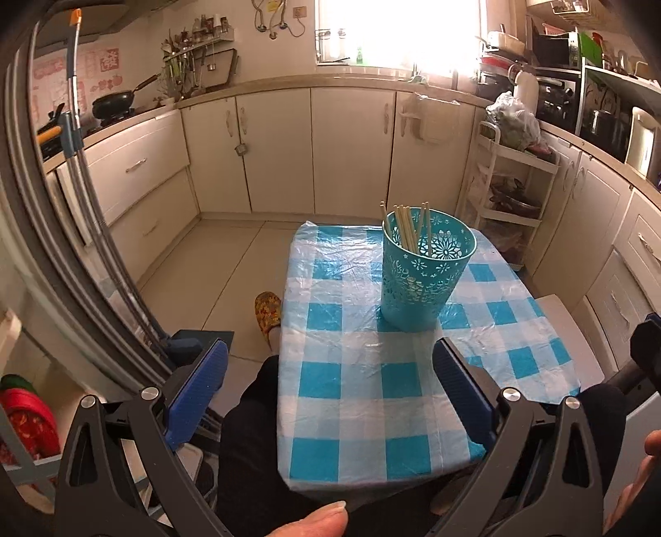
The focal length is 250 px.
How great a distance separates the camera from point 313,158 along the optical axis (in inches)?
44.15

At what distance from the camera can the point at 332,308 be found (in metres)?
0.42

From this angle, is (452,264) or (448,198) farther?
(448,198)

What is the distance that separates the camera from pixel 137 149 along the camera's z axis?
0.77 meters

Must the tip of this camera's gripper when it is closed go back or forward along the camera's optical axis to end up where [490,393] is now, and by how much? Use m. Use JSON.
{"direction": "back", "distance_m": 0.064}

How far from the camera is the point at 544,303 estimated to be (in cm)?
58.8

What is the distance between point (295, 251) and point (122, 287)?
396mm

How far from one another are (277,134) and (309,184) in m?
0.30

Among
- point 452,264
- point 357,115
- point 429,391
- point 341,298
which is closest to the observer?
point 452,264

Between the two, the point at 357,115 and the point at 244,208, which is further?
the point at 244,208

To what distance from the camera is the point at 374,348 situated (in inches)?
14.20

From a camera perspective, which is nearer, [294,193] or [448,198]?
[448,198]

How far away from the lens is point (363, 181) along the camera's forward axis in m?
1.16

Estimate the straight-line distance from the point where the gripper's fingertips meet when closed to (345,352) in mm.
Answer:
244

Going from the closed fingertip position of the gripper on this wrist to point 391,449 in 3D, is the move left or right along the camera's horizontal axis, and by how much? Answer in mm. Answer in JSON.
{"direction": "right", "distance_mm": 75}

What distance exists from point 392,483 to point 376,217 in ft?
3.97

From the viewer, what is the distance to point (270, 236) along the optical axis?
1.33m

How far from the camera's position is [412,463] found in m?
0.22

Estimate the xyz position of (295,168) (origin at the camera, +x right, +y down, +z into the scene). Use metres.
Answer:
(-0.161, -0.490, 1.169)

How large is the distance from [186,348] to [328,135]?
3.299 ft

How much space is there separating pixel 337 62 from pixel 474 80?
0.88 m

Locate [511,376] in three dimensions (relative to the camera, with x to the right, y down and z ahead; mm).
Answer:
(284, 168, 292)

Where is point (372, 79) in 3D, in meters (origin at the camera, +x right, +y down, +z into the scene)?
(0.186, -0.791, 0.838)

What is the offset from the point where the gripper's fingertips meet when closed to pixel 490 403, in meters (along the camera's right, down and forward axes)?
(0.053, 0.009, -0.069)

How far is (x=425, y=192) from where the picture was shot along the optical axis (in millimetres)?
1136

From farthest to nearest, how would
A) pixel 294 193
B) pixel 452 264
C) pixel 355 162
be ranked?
1. pixel 294 193
2. pixel 355 162
3. pixel 452 264

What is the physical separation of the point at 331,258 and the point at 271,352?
1.559 ft
